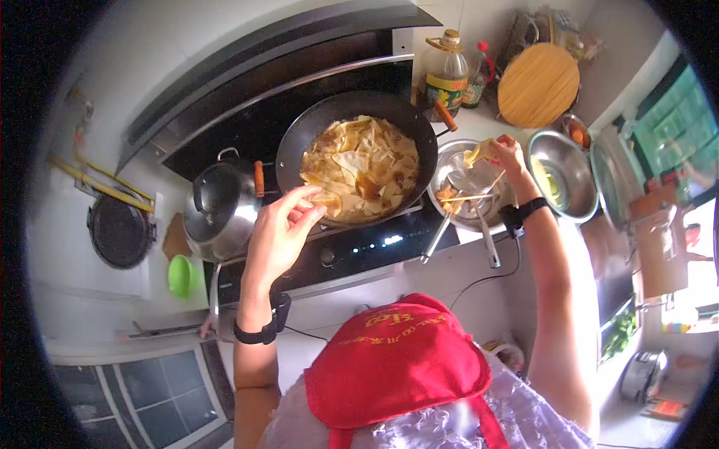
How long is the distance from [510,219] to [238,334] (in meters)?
0.519

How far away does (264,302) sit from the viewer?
272mm

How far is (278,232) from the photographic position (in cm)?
26.2

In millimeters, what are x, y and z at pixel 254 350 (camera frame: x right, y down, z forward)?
(-182, 168, 270)

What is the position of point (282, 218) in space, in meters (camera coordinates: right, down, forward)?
(-0.120, -0.020, 0.267)

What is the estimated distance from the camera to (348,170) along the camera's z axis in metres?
0.603

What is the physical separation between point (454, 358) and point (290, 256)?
0.238m

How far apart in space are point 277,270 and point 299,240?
0.157 ft

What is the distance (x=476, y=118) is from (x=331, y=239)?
0.779 metres

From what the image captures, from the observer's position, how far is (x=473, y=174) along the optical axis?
0.660m

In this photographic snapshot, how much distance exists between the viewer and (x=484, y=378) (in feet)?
0.664

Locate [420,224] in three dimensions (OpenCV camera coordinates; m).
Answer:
(0.122, -0.032, 0.681)

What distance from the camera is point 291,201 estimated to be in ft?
0.921

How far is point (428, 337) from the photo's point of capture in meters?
0.300

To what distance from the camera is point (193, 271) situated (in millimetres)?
590

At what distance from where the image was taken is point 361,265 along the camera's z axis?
0.654 meters
